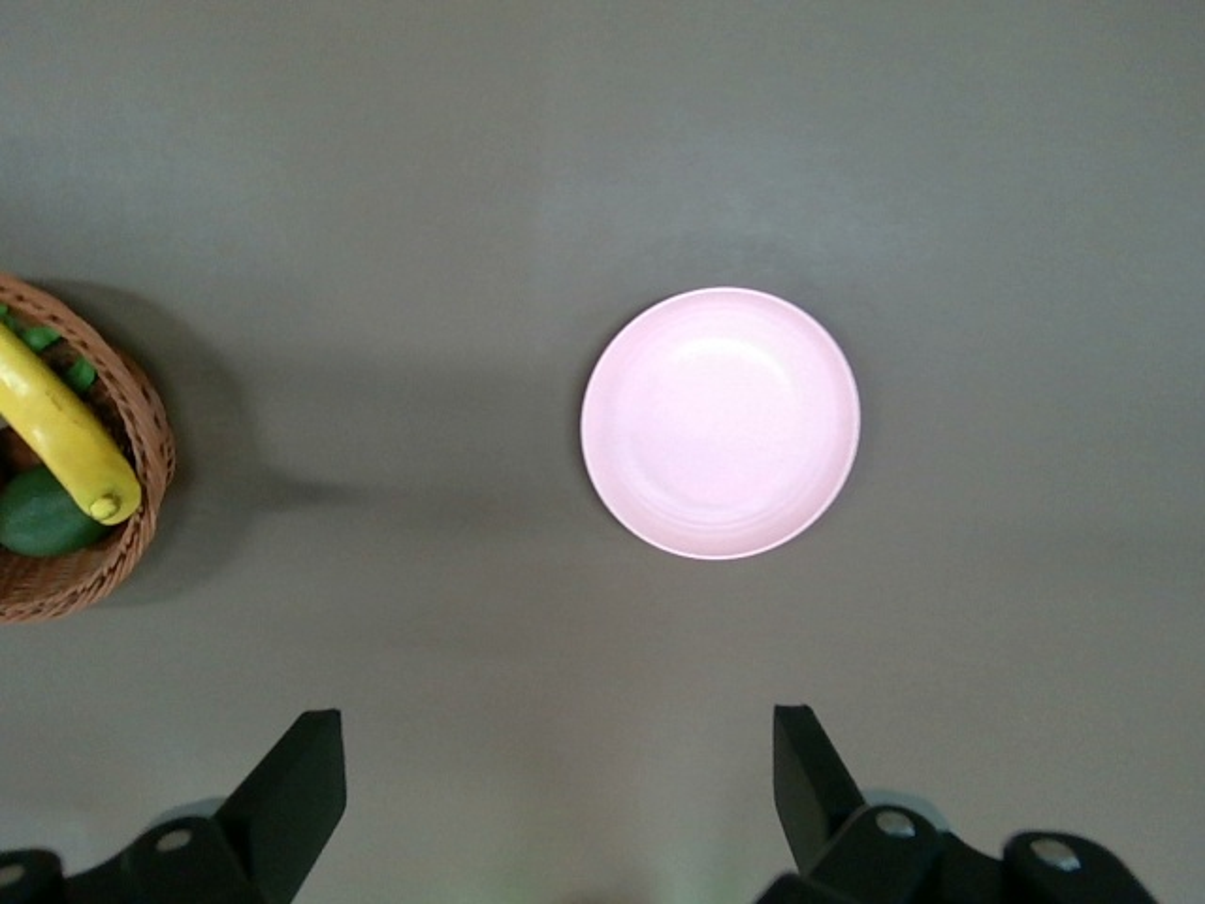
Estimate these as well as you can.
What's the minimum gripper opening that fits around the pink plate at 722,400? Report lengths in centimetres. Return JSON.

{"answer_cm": 19.8}

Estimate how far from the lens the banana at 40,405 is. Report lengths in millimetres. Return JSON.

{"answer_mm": 446}

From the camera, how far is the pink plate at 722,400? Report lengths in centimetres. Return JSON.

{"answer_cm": 53.0}

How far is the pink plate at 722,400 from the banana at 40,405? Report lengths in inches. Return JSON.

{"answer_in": 17.4}

